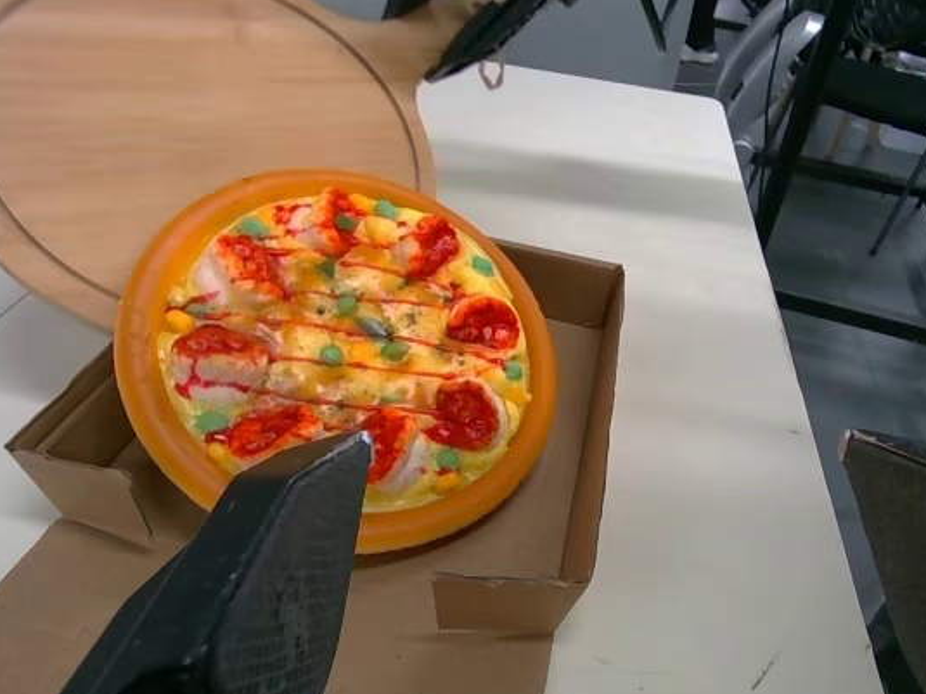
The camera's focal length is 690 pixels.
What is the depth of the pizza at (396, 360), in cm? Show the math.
True span ≈ 14.4 cm
Opposite edges: (169, 297), (530, 398)
Apparent span = √((530 - 169)² + (398 - 297)²) = 375 px
Distance = focal length × true span / apparent span = 690 × 14.4 / 375 = 26.5 cm
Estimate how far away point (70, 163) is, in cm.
27.3
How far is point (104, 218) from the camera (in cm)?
27.5
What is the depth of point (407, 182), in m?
0.347
